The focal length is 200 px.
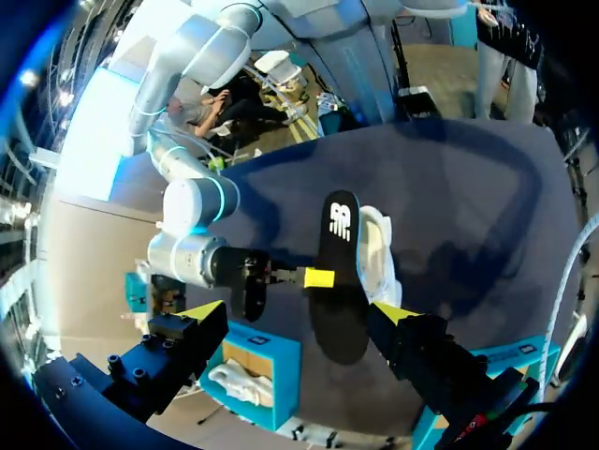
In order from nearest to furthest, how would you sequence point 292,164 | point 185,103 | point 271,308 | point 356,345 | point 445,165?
point 356,345, point 445,165, point 271,308, point 292,164, point 185,103

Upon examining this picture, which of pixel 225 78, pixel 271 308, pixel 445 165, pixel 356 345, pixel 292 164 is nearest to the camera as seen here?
pixel 356 345

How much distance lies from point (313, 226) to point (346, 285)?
1.089 ft

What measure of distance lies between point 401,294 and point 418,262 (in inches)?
3.44

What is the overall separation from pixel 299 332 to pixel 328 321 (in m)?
0.331

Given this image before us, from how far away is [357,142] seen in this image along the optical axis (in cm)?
54.0

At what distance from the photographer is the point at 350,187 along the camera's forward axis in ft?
1.745

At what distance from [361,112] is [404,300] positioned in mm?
836

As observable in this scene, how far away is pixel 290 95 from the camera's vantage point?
1584 mm

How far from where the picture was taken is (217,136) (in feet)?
6.079

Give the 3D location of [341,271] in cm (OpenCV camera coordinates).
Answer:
(5.8, 5.6, 25.8)

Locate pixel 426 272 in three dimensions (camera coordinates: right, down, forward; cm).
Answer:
(30.7, 10.3, 39.6)

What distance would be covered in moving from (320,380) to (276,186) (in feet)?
2.125

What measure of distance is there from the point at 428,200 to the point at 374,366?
0.453 m

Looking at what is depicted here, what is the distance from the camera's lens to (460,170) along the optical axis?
1.226 feet

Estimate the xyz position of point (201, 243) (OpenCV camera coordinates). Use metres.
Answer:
(-0.164, 0.023, 0.308)

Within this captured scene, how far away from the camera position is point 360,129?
0.539m

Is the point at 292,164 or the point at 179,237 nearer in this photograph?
the point at 179,237

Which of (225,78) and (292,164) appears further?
(292,164)

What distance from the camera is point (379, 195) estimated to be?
19.17 inches

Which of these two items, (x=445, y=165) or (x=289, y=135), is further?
(x=289, y=135)

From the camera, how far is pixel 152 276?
147.2 cm

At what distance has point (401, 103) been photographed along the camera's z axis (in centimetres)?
86.7
